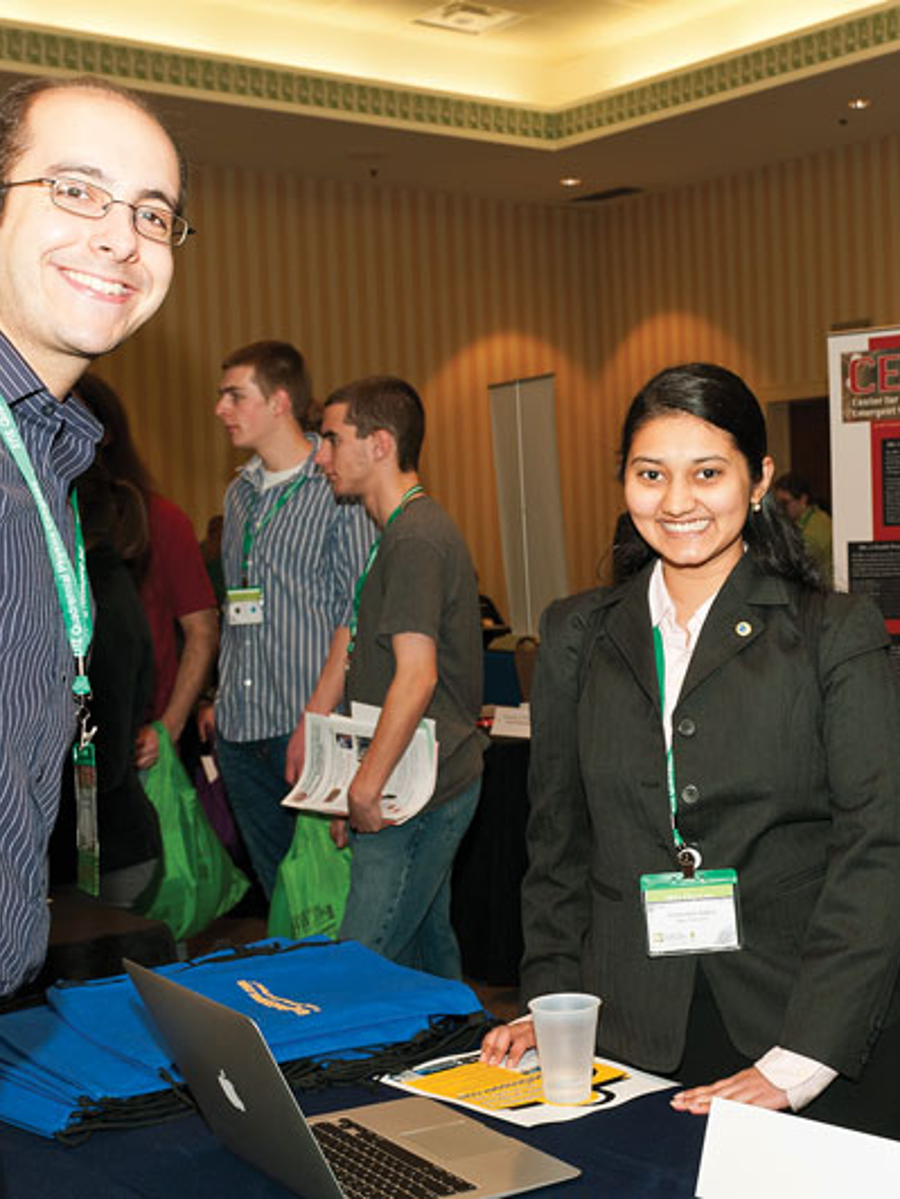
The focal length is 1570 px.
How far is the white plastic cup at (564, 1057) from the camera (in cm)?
166.8
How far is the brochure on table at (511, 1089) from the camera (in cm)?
174.8
